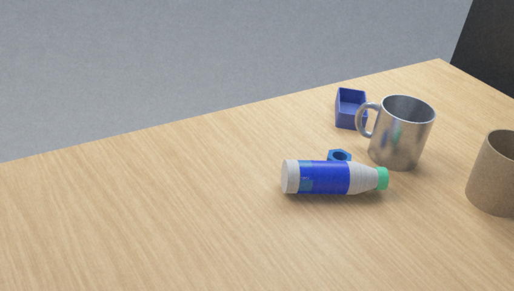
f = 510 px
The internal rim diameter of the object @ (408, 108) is 72 mm.
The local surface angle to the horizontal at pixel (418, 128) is 90 deg.
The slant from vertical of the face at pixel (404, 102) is 0 deg.
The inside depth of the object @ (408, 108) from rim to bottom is 80 mm.
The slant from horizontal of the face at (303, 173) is 38 deg.
